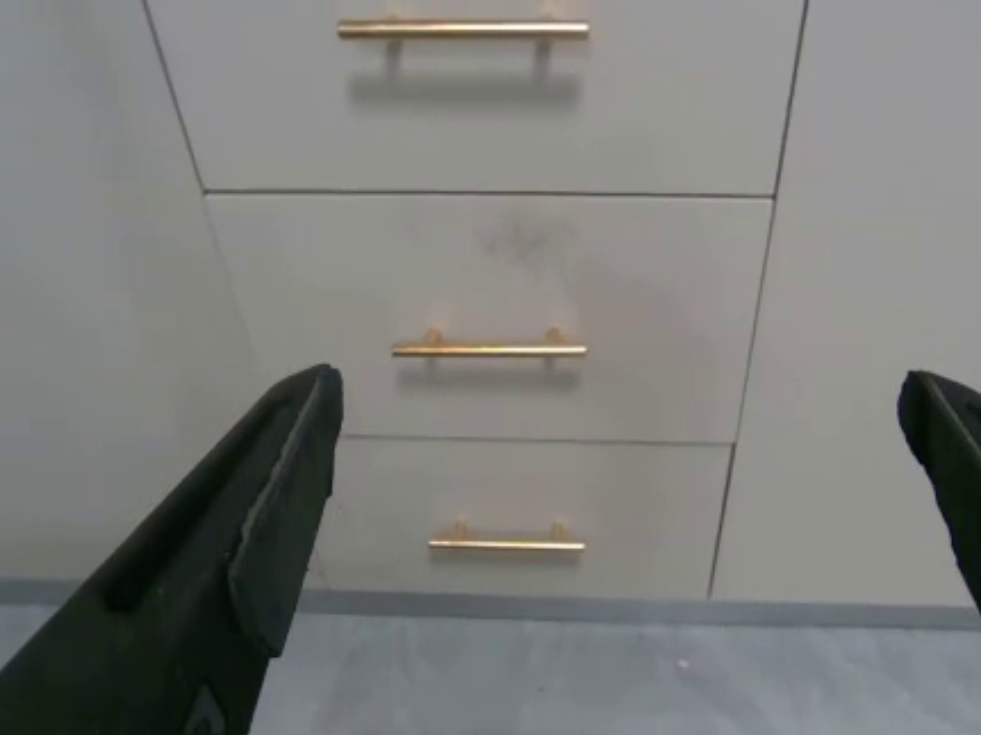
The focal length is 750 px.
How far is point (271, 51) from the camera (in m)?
0.476
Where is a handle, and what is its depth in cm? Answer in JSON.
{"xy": [431, 349], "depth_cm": 58.2}
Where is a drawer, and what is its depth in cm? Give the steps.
Location: (645, 110)
Opposite edges: (178, 96), (786, 96)
Size in the image = 786 - 178 = 608 px
Physical size ≈ 40.3 cm
Distance = focal length × physical size / size in the image = 750 × 40.3 / 608 = 49.7 cm
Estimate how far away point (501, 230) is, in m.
0.542
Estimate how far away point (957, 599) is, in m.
0.756
